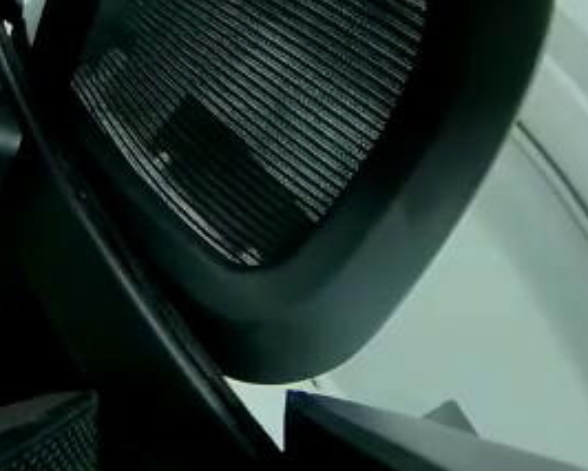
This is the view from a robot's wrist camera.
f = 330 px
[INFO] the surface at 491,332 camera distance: 42.9 in
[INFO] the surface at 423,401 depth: 43.8 in
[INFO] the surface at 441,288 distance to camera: 44.1 in
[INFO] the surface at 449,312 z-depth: 43.8 in
